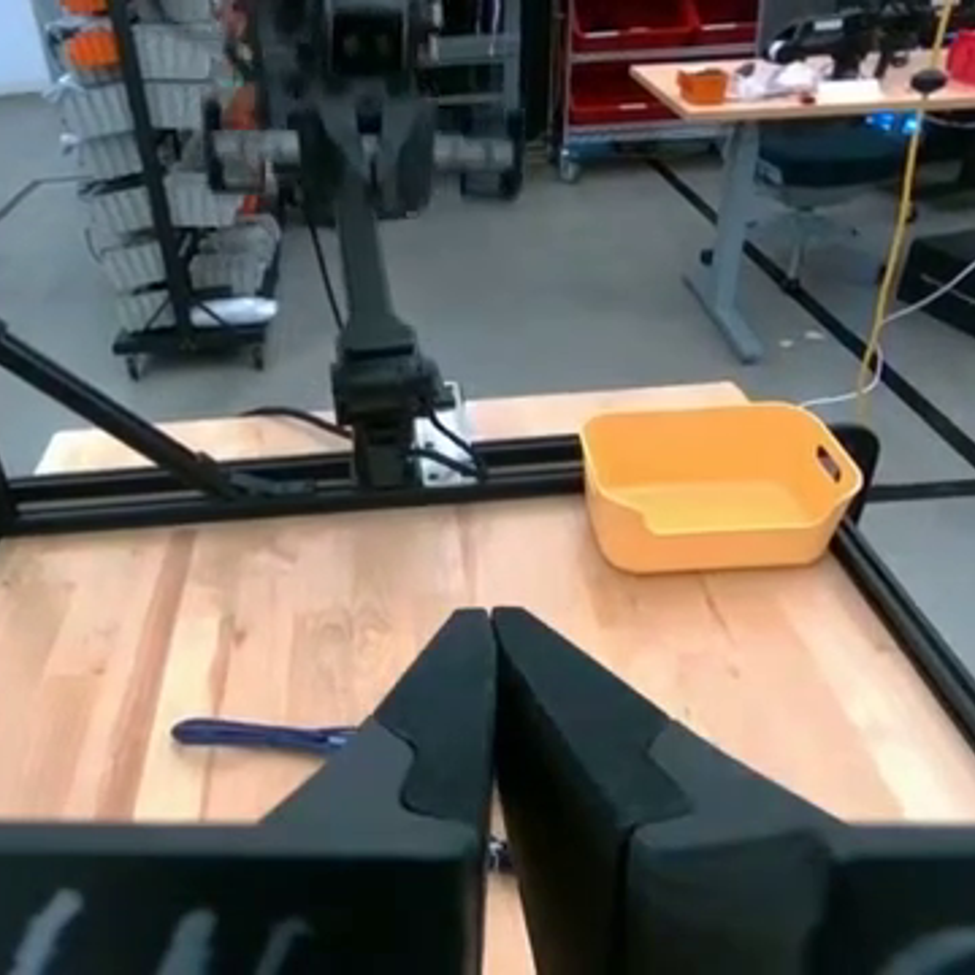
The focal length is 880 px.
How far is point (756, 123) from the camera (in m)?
2.648
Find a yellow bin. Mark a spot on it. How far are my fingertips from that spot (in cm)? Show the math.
Where the fingertips would meet: pixel (483, 639), depth: about 10.9 cm
Yellow bin: pixel (716, 488), depth: about 76.4 cm
Ahead = object depth - fingertip depth = 76.4 - 10.9 = 65.5 cm
Right of the fingertips: about 26.7 cm
Down from the fingertips: about -2.0 cm
Straight-line distance = sqrt(ahead^2 + right^2 + down^2) = sqrt(65.5^2 + 26.7^2 + (-2.0)^2) = 70.8 cm
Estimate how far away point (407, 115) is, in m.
0.465
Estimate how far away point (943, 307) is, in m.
2.800
